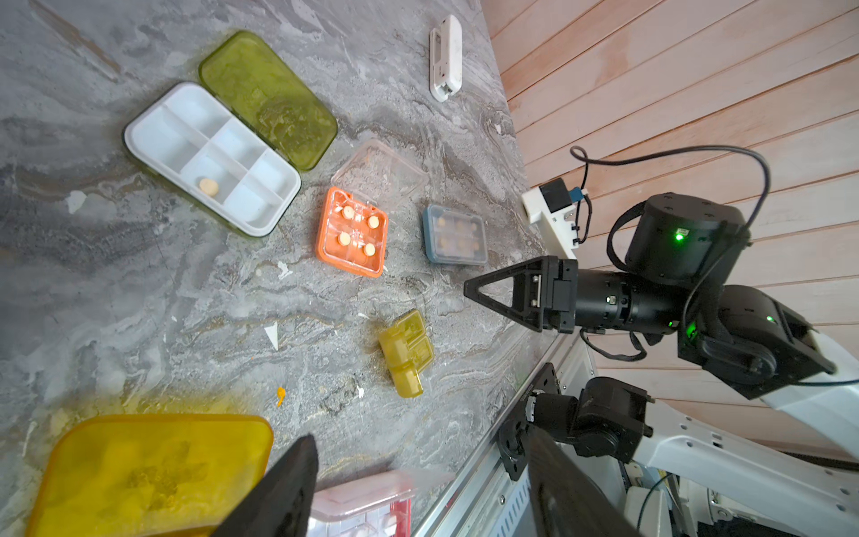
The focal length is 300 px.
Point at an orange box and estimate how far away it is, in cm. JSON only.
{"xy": [347, 256], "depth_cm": 26.8}
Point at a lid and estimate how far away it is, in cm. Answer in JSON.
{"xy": [246, 75], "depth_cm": 24.4}
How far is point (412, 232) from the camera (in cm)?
35.1
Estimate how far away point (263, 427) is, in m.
0.200
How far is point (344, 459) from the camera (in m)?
0.255
